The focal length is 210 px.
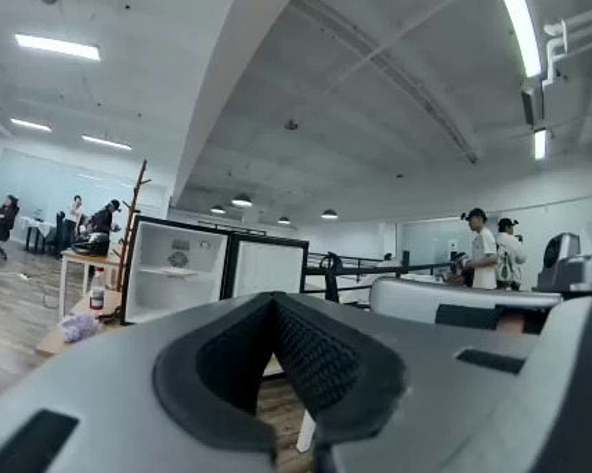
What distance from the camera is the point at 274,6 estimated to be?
1.796ft

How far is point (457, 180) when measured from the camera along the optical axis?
4877mm

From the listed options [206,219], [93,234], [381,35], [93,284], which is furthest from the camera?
[206,219]

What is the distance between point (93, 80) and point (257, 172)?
14.127 ft

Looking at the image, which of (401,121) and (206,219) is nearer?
(401,121)

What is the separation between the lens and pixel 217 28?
1572 millimetres

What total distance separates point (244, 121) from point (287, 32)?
6.422 feet

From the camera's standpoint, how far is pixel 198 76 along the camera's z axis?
92.65 inches

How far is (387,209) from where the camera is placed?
569.8cm

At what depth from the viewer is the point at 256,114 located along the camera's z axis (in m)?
3.20

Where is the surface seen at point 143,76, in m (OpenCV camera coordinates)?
(-2.419, -2.486, 2.156)

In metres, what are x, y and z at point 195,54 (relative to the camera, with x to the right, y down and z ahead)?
(-1.308, -2.422, 1.927)

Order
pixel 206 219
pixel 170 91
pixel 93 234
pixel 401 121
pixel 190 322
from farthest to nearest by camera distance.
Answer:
pixel 206 219 → pixel 401 121 → pixel 170 91 → pixel 93 234 → pixel 190 322

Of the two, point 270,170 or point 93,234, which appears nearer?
point 93,234

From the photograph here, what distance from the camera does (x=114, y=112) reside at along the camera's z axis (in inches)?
115.33

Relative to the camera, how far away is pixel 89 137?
3.17 m

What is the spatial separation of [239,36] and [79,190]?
212.56 inches

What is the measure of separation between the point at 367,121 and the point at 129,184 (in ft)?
17.92

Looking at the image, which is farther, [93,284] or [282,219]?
[282,219]

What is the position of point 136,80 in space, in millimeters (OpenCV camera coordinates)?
(-2624, -2500, 2215)

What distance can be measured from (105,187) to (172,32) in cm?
400.2

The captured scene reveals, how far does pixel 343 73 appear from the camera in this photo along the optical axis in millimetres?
2277

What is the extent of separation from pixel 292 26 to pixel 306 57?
1.552 ft
